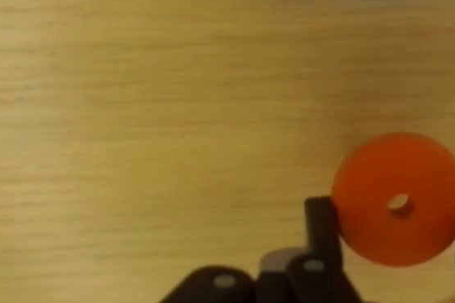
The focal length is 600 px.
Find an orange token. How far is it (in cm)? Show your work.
Position in the image: (399, 185)
Edges: (383, 135), (420, 262)
Size in the image = √((420 − 383)² + (262 − 135)²) = 132 px
True size ≈ 3.5 cm
Depth = focal length × true size / size in the image = 600 × 3.5 / 132 = 15.9 cm
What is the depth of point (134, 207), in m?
0.193
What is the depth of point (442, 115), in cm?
18.3
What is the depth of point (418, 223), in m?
0.158
